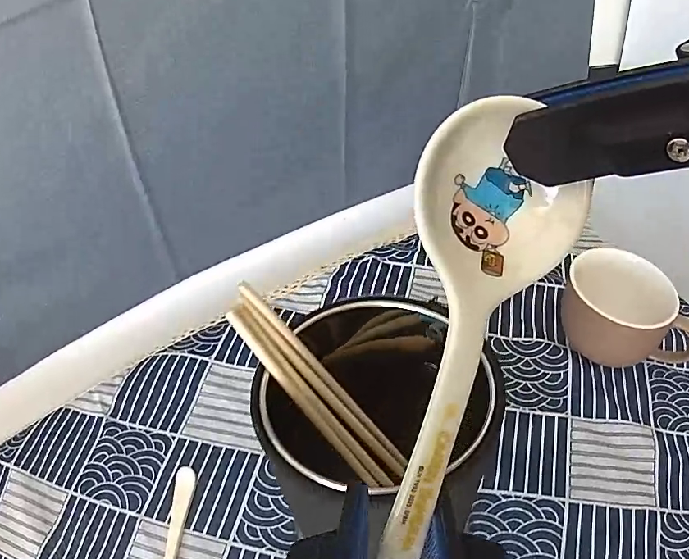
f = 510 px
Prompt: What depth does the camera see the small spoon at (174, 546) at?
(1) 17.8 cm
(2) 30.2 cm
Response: (2)

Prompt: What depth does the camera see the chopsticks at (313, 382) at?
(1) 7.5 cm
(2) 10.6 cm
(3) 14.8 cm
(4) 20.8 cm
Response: (4)

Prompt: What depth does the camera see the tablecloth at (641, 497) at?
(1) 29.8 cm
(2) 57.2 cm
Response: (1)

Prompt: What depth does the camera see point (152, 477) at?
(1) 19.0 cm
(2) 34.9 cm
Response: (2)

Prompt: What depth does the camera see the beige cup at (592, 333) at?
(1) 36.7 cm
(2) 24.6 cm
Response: (1)

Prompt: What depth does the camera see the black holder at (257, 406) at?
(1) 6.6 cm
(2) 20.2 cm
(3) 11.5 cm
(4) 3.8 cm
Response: (2)

